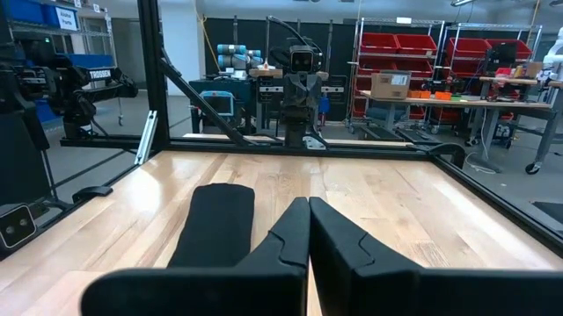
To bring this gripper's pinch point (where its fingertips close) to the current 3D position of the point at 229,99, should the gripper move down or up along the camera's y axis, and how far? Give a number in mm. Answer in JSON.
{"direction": "up", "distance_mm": 566}

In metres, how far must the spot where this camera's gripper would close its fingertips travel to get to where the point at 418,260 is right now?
0.326

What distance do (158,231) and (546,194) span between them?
3.391 metres

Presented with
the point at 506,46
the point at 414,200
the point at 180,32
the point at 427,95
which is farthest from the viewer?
the point at 180,32

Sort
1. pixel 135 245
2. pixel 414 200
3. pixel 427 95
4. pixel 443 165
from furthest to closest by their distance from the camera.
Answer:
pixel 427 95 > pixel 443 165 > pixel 414 200 > pixel 135 245

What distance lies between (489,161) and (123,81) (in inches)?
150.33

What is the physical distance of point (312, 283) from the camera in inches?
12.62

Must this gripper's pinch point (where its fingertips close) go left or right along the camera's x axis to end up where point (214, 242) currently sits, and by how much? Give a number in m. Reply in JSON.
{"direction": "left", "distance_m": 0.097}

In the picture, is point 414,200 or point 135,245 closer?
point 135,245

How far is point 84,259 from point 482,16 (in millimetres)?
5698

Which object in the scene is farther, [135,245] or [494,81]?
[494,81]

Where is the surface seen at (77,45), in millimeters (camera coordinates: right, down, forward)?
(-2691, -1511, 3677)

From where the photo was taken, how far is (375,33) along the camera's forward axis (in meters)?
4.235

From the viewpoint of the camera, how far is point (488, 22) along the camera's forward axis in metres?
4.340

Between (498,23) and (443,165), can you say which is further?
(498,23)

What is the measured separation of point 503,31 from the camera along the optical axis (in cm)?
423.9

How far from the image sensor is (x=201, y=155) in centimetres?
72.2

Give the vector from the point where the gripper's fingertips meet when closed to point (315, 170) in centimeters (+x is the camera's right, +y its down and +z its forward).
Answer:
(6.3, 0.6, 54.2)

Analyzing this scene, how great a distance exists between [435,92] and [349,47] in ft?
5.818

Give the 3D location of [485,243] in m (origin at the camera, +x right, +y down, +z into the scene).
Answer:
(0.291, 0.120, 0.404)

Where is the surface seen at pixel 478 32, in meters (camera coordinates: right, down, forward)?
(2.978, -1.942, 4.270)

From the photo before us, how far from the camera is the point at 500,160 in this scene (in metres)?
3.437

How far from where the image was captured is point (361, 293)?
0.055 metres

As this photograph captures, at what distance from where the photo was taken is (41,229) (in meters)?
0.395

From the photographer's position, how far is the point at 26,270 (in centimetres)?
32.5

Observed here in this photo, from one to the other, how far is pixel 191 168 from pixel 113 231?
0.258m

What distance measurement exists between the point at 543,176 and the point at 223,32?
4558 millimetres
